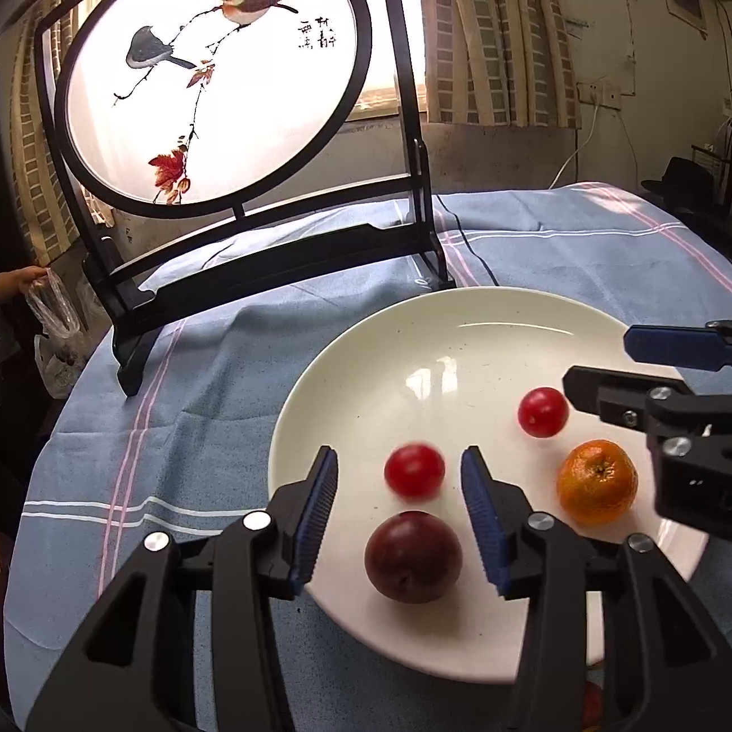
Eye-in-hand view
- The orange at (598, 478): which way does the white plate at (442, 369) have to move to get there, right or left?
- Right.
- On the image's horizontal axis, does the orange at (598, 478) fall left or right of the red tomato at (414, 468)?
- Right.
- Is the red tomato at (414, 468) narrow enough to fit between the fingers when they open to 0.5 in? (yes/no)
- No.
- To be at the orange at (598, 478), must the white plate at (442, 369) go farther from the camera or closer to it?
- Closer.
